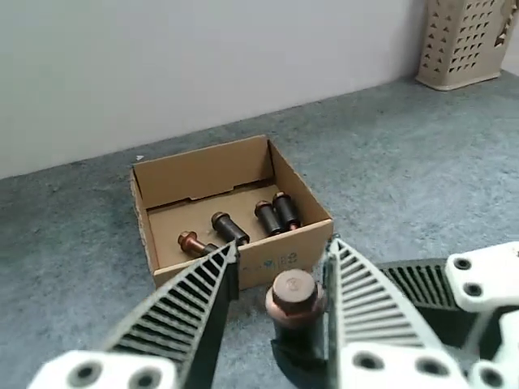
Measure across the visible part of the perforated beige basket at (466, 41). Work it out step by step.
Actual size: about 15.7 cm
Opposite edges: (422, 45), (508, 45)
Apparent size = 508 - 422 = 86 px
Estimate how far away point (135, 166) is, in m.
0.377
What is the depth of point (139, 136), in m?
0.503
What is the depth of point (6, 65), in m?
0.394
